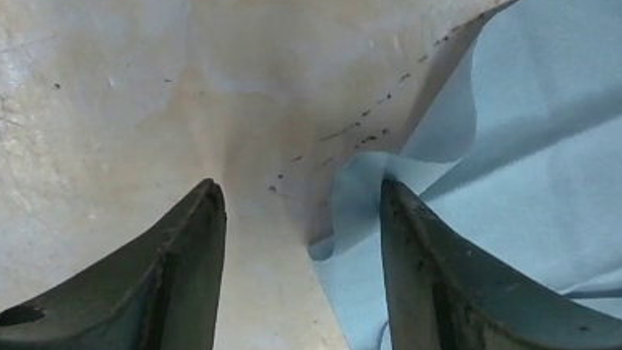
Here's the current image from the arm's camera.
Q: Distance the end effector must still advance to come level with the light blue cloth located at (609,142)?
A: About 2.0 centimetres.
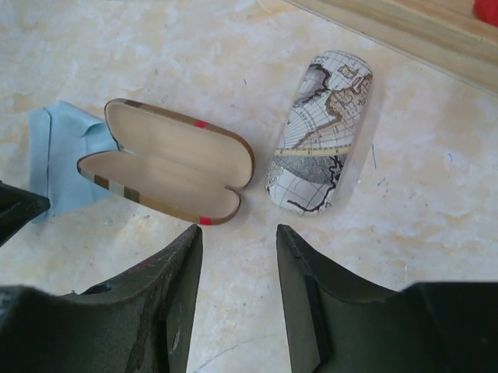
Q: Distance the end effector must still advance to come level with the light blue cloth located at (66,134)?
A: About 19.2 centimetres.
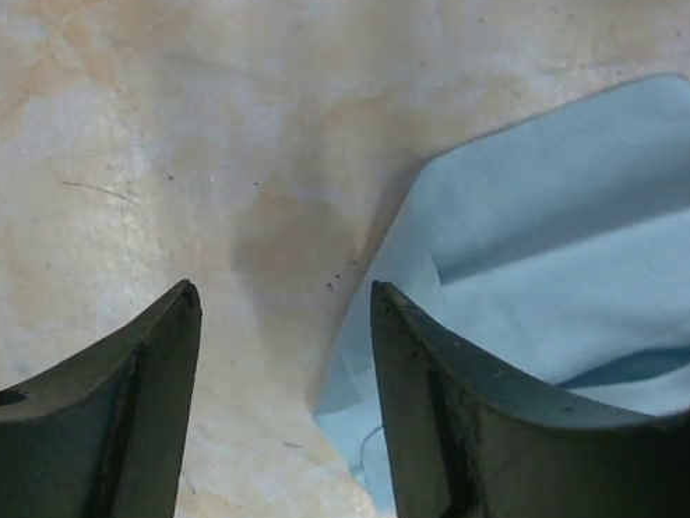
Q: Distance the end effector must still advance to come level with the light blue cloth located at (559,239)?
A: About 1.7 centimetres.
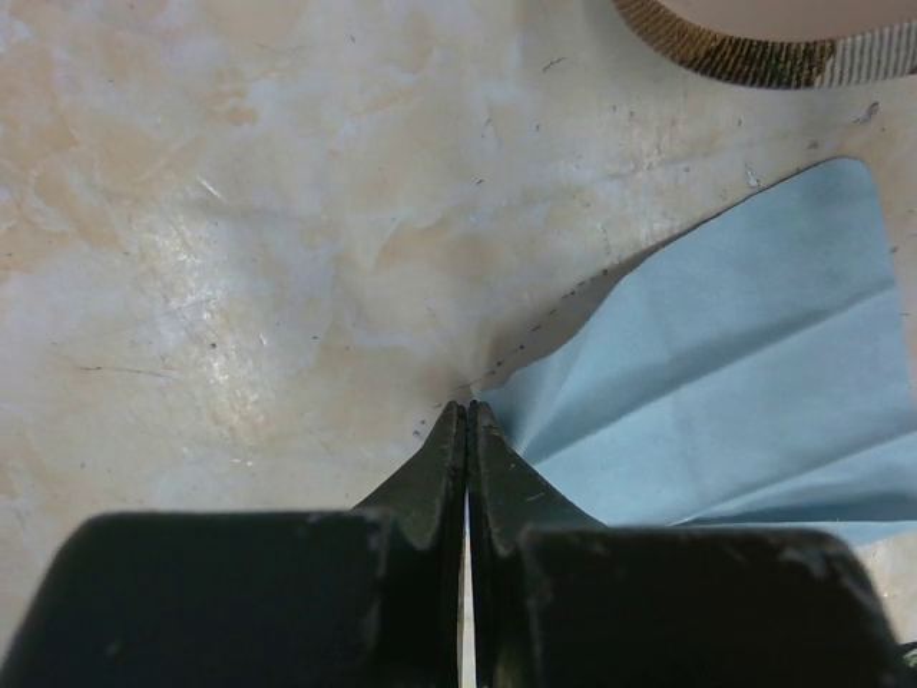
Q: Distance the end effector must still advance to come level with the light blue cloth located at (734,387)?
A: About 1.2 centimetres.
